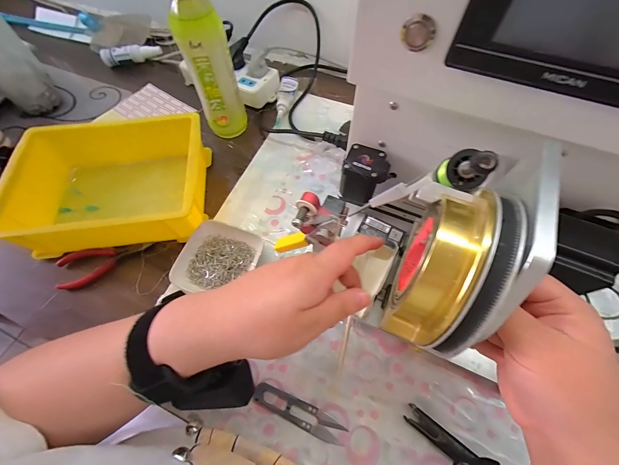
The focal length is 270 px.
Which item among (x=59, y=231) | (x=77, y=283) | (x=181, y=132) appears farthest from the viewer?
(x=181, y=132)

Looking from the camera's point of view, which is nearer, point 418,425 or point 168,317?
point 168,317

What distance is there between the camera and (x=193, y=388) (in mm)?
211

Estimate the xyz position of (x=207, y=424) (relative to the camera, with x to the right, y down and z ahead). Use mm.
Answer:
(-106, 199, 275)

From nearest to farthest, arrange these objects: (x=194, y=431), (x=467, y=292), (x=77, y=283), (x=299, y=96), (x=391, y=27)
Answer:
(x=467, y=292)
(x=391, y=27)
(x=194, y=431)
(x=77, y=283)
(x=299, y=96)

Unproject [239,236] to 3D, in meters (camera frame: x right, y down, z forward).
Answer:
(-0.097, 0.006, 0.365)

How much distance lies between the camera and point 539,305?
0.544 feet

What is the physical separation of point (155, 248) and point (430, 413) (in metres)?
0.39

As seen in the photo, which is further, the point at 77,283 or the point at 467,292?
the point at 77,283

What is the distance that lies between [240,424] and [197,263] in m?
0.19

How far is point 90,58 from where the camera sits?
860 mm

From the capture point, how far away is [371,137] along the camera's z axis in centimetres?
30.6

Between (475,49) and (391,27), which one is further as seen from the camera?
(391,27)

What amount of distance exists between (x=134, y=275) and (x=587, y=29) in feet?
2.40

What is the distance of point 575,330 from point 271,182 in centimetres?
36.9

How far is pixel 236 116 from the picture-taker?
1.422ft

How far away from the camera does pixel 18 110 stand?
0.53m

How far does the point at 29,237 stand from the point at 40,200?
3.70 inches

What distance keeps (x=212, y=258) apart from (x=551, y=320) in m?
0.33

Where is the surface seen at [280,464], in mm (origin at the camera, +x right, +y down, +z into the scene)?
(-28, 220, 253)

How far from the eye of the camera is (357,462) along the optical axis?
266 mm

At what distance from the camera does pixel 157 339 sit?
0.603ft

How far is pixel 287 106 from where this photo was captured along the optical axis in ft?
1.58
